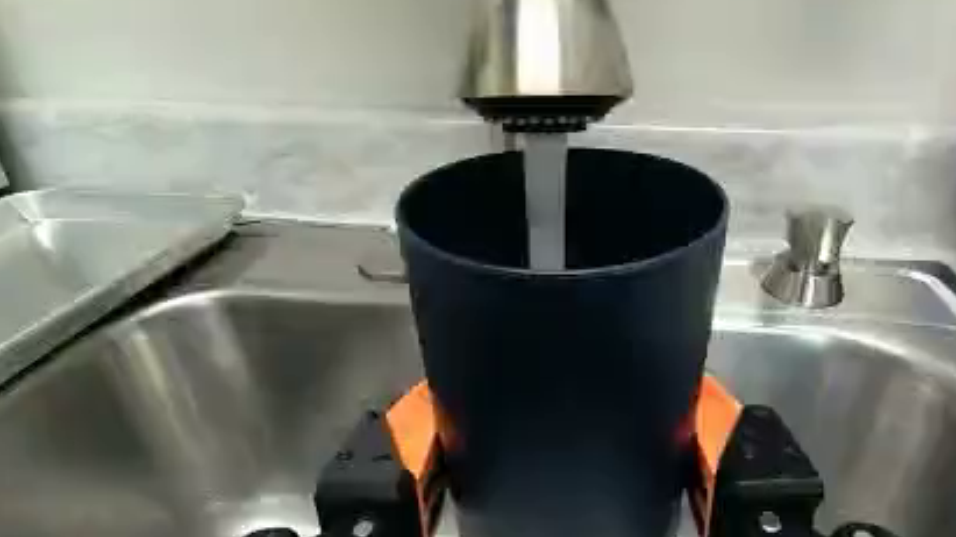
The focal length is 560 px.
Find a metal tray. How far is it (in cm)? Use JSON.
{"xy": [15, 289], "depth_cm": 42.9}
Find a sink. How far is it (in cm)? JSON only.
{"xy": [912, 403], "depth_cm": 33.0}
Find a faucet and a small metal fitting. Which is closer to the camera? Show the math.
Faucet: pixel (545, 26), depth ≈ 14.9 cm
Small metal fitting: pixel (810, 268), depth ≈ 37.2 cm
Compare the depths: 14.9 < 37.2
Answer: faucet
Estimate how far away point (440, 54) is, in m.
0.451
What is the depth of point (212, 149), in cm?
49.0
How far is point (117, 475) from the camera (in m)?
0.373
